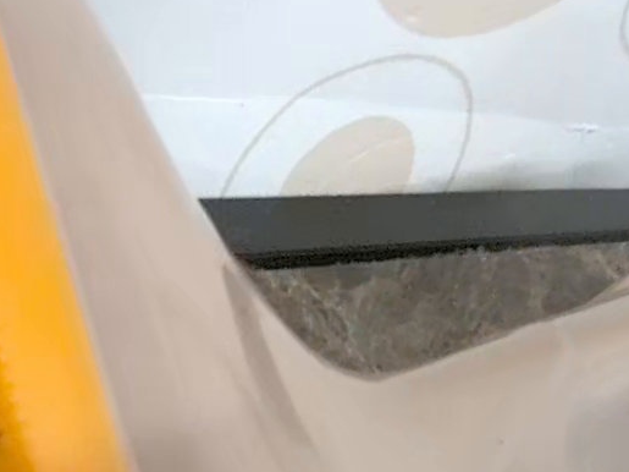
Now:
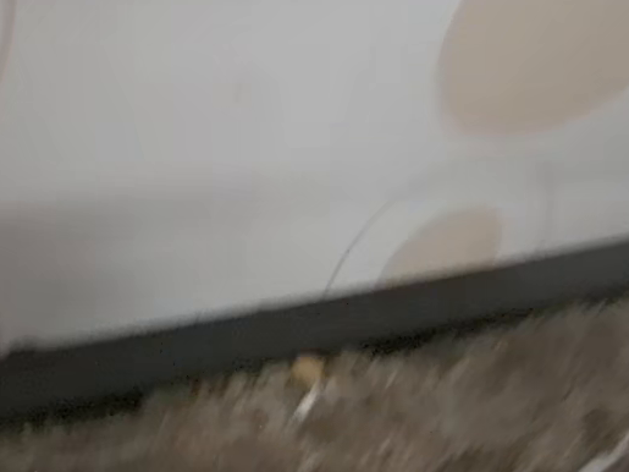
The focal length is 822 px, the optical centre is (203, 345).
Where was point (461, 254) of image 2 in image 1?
[370, 176]
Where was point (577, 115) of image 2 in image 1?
[509, 23]
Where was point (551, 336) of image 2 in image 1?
[461, 269]
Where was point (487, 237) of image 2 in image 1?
[399, 161]
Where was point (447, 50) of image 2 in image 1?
out of view
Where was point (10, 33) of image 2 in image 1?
out of view
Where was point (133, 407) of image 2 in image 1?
out of view
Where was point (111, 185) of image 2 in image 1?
out of view
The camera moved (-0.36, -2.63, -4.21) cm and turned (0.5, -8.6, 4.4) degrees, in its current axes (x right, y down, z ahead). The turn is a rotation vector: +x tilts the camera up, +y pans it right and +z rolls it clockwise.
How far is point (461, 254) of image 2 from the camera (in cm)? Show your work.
In image 1: (370, 176)
Lens distortion: small, but non-square pixels can throw off triangulation
Estimated depth ≈ 32.3 cm
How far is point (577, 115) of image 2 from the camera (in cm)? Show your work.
In image 1: (509, 23)
Lens distortion: small, but non-square pixels can throw off triangulation
Estimated depth ≈ 28.2 cm
